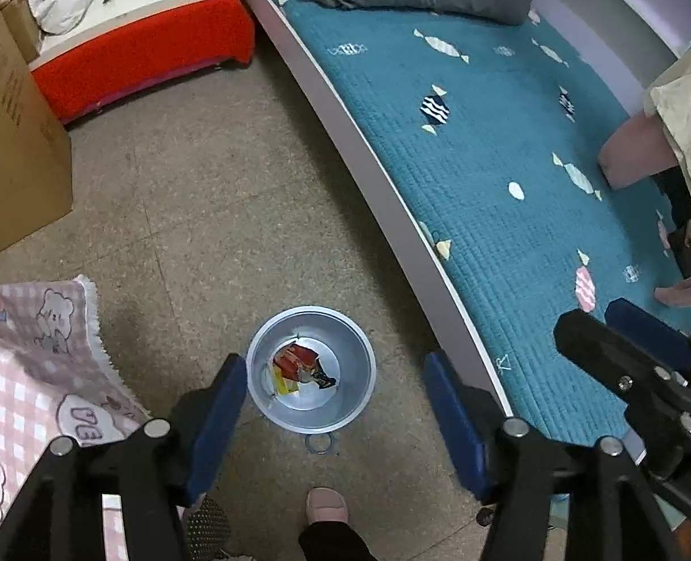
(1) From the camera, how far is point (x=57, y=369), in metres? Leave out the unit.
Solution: 0.22
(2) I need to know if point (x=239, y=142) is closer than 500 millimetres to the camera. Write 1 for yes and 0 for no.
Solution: 0
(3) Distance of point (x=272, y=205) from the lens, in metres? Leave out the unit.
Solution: 1.01
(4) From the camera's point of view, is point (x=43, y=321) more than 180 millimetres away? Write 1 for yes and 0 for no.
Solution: 1
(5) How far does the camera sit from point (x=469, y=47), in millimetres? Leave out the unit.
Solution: 803
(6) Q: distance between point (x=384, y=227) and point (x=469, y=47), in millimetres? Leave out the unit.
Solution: 634
